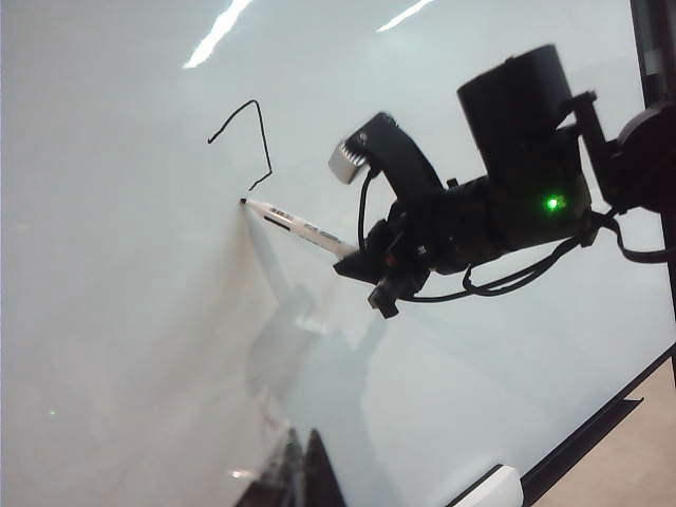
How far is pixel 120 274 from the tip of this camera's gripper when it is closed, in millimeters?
355

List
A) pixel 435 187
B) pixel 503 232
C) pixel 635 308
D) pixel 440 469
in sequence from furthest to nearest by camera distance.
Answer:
1. pixel 635 308
2. pixel 440 469
3. pixel 435 187
4. pixel 503 232

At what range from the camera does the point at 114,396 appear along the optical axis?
1.321 feet

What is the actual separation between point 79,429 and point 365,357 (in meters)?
0.277

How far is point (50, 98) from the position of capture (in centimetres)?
36.9

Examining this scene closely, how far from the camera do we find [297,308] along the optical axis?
485mm

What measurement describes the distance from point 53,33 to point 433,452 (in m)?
0.571

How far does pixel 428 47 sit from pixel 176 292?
1.263ft

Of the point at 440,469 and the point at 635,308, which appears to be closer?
the point at 440,469

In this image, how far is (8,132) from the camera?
357 mm

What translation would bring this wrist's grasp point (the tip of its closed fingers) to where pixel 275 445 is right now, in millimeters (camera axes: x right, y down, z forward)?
(-63, 153, 386)

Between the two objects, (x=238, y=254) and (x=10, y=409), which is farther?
(x=238, y=254)

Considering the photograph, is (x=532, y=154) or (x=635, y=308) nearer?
(x=532, y=154)

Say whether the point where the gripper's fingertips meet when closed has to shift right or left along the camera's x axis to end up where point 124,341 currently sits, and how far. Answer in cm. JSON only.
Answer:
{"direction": "left", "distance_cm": 17.8}

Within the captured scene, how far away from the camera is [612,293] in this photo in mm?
763

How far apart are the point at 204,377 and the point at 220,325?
0.049 m

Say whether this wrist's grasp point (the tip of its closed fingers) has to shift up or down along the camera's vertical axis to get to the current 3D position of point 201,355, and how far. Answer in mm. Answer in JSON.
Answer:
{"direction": "down", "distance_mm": 54}

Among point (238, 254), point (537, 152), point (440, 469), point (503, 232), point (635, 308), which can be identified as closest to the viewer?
point (537, 152)

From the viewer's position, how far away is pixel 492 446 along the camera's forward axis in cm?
64.0

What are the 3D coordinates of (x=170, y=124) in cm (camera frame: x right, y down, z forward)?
(-15.2, -11.3, 41.5)

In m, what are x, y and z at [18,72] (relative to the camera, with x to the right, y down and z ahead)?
(-0.245, -0.136, 0.357)

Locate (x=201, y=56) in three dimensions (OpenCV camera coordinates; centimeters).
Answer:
(-12.9, -17.5, 42.5)

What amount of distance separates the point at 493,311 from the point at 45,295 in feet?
1.635

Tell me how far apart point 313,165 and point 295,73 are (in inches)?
3.53

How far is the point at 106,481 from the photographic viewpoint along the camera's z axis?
402 millimetres

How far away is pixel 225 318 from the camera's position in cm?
44.8

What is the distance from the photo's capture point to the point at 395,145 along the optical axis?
34.6cm
